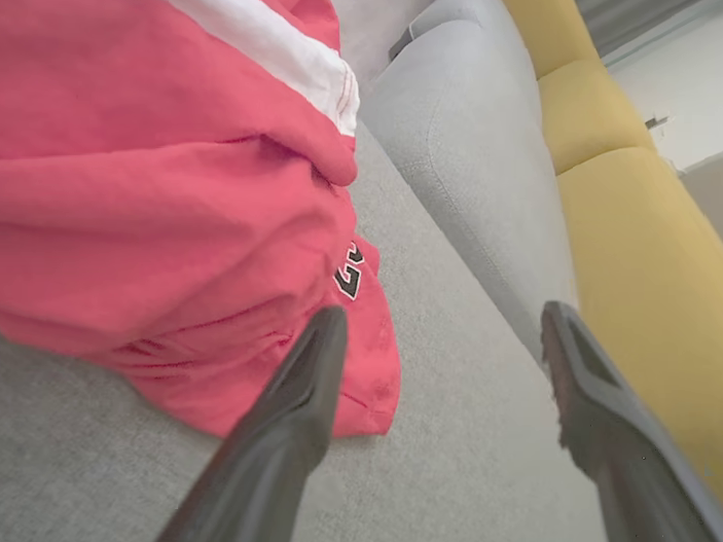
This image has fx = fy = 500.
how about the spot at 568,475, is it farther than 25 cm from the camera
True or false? True
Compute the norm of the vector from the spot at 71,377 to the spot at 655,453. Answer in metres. Straight line: 0.157 m.
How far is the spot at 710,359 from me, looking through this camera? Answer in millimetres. The camera is 777 mm from the spot at 710,359.
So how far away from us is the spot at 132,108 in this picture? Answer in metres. 0.138 m.
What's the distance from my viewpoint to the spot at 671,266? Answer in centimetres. The camera is 100.0 cm from the spot at 671,266.
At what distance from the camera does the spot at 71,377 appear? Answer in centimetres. It's roughly 15.9 cm from the lens.
